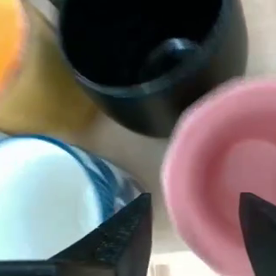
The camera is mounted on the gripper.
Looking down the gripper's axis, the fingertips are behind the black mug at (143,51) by 0.153 m.
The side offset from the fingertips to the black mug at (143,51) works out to 0.034 m to the left.
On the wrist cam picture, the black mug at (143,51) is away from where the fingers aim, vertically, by 0.059 m up.
